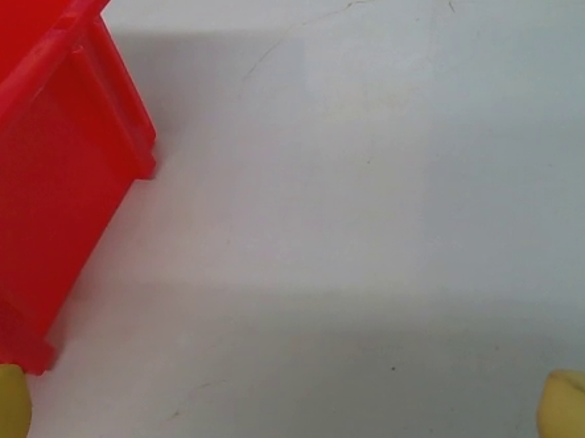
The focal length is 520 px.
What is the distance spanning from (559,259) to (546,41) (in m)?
0.129

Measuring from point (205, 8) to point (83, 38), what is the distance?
0.533 ft

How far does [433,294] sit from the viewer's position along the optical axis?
0.588 feet

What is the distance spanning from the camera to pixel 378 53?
266 millimetres

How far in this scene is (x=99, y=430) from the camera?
0.164 m

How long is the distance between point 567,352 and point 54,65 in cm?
18.4

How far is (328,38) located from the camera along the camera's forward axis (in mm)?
279

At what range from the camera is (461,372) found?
0.162 m

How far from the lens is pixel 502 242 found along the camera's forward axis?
7.41 inches

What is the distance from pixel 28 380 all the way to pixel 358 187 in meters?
0.142

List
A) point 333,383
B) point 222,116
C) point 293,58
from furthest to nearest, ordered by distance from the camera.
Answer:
point 293,58 → point 222,116 → point 333,383

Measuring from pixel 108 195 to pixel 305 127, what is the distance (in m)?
0.092

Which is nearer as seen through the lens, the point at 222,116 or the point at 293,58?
the point at 222,116

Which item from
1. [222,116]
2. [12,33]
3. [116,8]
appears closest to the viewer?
[12,33]

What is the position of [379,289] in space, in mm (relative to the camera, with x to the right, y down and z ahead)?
(30, 25, 183)

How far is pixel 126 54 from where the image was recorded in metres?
0.298

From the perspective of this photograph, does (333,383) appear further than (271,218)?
No

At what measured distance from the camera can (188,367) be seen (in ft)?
0.570

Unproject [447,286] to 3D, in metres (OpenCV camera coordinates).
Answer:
(0.053, 0.023, 0.180)

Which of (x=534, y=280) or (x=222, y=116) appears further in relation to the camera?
(x=222, y=116)

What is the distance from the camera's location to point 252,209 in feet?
0.697

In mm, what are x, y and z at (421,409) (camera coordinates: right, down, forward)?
(39, 57, 157)

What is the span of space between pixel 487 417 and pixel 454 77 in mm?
158
